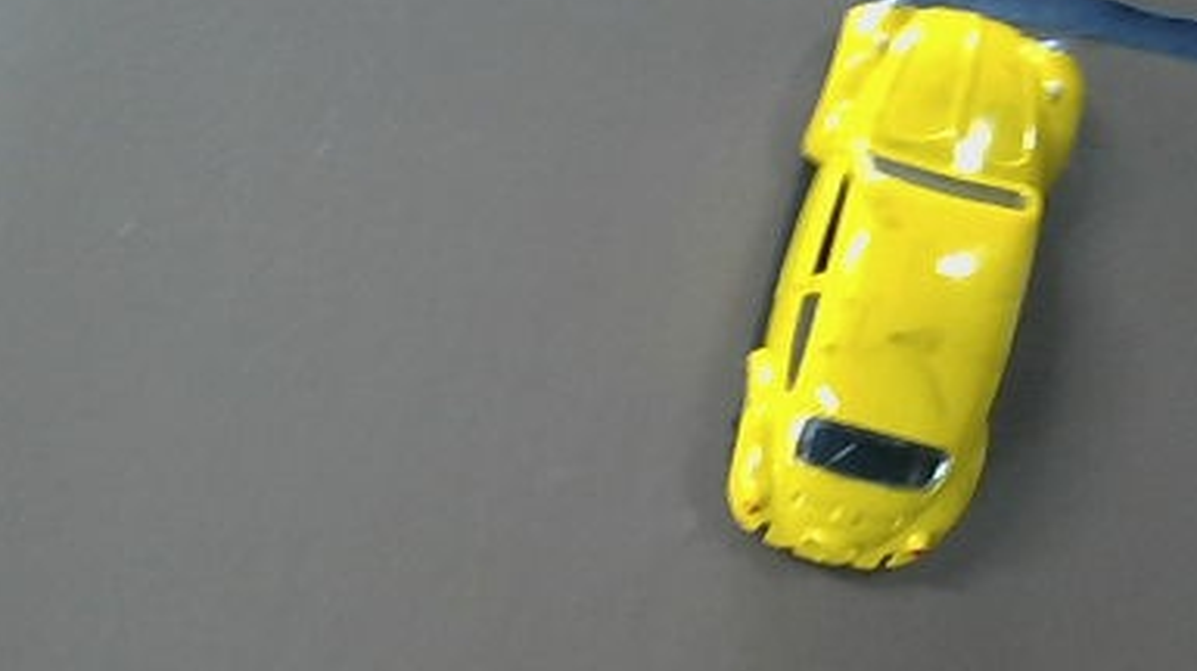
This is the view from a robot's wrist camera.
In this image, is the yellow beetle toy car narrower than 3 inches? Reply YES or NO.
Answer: YES
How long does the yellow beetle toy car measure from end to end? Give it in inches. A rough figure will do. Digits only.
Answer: 4
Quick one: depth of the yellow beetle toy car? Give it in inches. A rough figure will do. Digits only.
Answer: 10
